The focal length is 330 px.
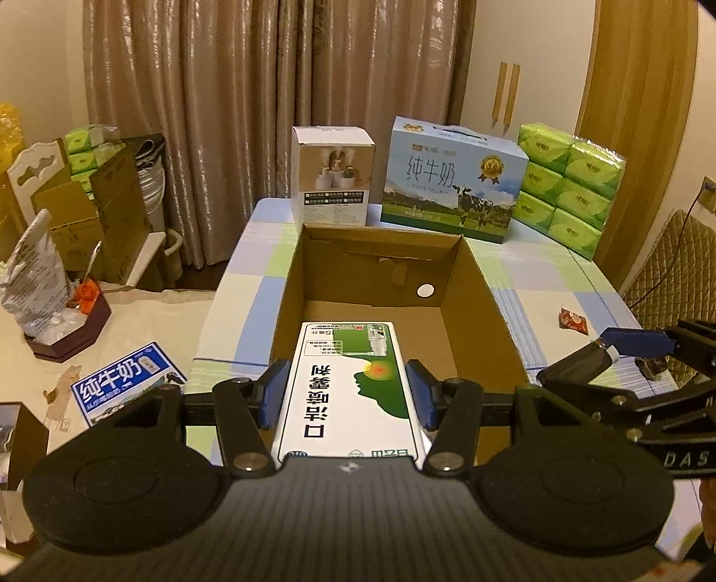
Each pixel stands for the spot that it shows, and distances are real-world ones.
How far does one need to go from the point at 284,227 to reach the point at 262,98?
0.958m

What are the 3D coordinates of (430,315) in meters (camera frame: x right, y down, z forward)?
(0.120, 0.045, 0.485)

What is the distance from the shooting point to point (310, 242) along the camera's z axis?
42.8cm

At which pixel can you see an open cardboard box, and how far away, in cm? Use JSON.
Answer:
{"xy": [483, 286], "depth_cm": 35.0}

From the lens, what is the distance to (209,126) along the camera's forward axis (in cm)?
130.9

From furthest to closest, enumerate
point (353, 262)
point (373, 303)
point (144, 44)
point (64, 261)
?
1. point (144, 44)
2. point (64, 261)
3. point (373, 303)
4. point (353, 262)

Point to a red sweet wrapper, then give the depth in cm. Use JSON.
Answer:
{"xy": [572, 320], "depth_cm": 47.4}

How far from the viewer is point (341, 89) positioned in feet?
4.196

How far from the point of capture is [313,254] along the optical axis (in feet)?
1.447

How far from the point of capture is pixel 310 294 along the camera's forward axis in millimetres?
484

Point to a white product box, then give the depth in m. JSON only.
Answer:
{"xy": [333, 178], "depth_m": 0.562}

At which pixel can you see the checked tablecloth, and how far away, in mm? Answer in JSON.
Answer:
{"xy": [537, 286], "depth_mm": 564}

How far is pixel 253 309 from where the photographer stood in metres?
0.469

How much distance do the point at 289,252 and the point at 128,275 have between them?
0.775m

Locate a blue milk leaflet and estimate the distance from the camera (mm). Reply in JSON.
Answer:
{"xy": [125, 389], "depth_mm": 503}

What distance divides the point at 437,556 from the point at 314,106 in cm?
153.4

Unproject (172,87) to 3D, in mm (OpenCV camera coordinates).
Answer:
(-771, -863, 1121)

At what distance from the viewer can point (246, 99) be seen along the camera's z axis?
49.00 inches

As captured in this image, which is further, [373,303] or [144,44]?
[144,44]

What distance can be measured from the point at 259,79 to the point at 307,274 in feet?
3.884

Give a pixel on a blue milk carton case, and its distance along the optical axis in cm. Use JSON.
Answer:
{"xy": [452, 178], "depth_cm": 60.4}

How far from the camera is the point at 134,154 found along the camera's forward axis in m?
1.075

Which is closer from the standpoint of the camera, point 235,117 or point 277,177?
point 235,117
